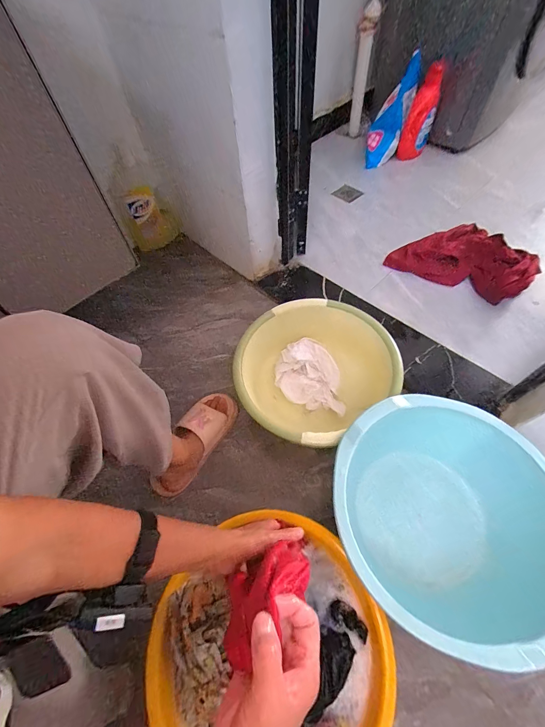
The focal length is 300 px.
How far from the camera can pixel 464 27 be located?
1.13 metres

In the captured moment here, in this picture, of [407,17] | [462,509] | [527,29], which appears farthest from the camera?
[407,17]

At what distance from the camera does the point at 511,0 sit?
1069 mm

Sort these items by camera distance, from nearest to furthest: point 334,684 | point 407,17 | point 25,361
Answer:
point 25,361, point 334,684, point 407,17

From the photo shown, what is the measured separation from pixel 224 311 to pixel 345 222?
26.75 inches

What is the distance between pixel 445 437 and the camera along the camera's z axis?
692 mm

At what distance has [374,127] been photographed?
1291 mm

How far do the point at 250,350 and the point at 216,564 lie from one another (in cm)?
46.6

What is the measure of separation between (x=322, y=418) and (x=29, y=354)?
0.60 m

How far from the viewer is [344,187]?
4.163 feet

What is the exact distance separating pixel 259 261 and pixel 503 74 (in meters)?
1.27

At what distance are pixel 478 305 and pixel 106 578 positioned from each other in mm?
1073

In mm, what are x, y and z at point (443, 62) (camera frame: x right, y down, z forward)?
(670, -1180, 1193)

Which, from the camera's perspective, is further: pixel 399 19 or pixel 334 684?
pixel 399 19

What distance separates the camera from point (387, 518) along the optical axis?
681 millimetres

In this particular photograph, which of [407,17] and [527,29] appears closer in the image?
[527,29]

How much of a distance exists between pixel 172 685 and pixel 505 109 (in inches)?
85.26

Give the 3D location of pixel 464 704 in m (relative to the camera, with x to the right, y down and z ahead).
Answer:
(0.319, 0.567, 0.506)

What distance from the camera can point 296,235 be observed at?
0.98m

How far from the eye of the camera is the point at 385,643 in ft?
1.52

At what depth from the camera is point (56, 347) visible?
380 mm

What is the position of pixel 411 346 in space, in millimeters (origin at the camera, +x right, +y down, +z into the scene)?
(377, -46, 828)

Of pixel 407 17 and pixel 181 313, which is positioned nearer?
pixel 181 313
